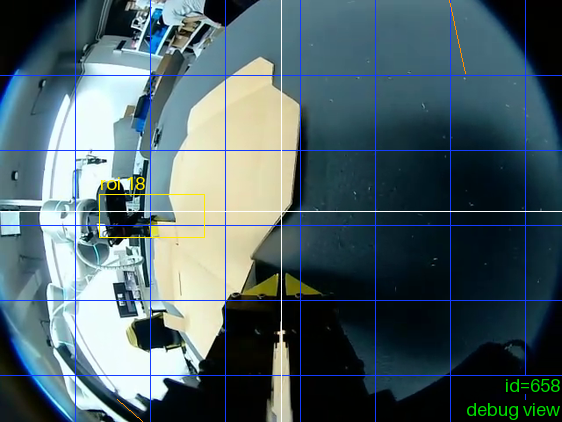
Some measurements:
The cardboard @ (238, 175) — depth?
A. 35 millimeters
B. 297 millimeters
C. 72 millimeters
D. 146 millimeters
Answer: D. 146 millimeters
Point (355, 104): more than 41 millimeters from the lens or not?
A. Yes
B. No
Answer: A. Yes
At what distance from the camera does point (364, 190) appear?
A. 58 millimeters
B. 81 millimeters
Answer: B. 81 millimeters
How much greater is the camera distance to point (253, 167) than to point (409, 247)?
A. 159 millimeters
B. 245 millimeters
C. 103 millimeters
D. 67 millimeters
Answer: D. 67 millimeters
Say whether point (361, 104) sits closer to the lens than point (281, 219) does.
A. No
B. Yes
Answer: B. Yes
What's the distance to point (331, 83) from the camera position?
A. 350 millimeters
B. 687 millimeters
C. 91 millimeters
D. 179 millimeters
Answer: C. 91 millimeters
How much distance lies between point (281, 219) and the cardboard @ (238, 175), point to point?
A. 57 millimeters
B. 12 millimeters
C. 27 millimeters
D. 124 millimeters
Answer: A. 57 millimeters
